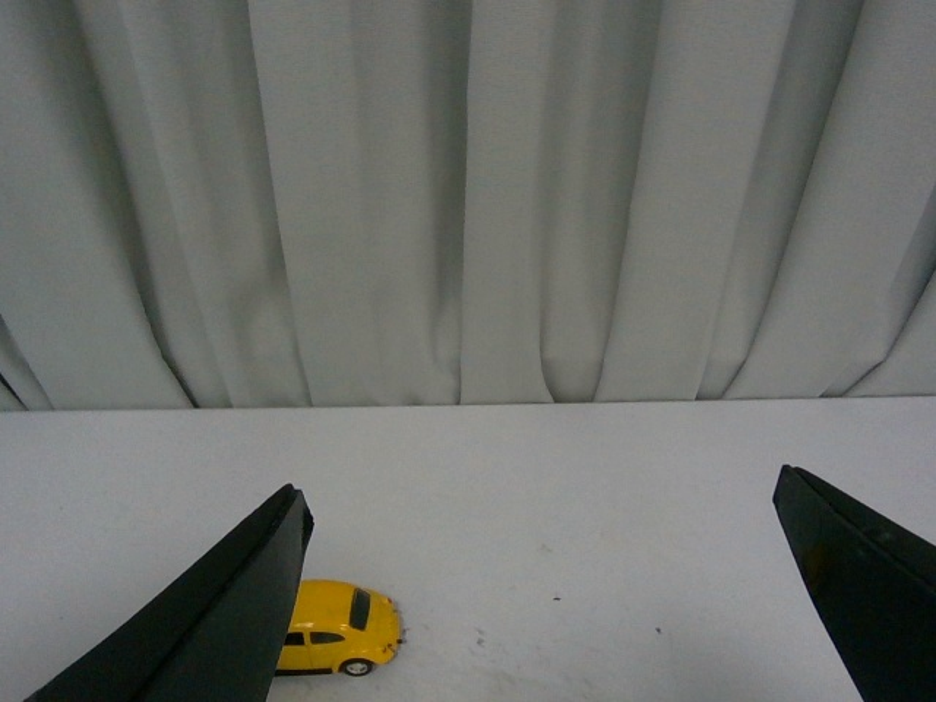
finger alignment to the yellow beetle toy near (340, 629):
left 8.0 centimeters, then down 22.4 centimeters
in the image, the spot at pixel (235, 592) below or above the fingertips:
below
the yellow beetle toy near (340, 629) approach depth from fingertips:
12.8 centimeters
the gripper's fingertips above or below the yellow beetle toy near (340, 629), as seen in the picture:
above
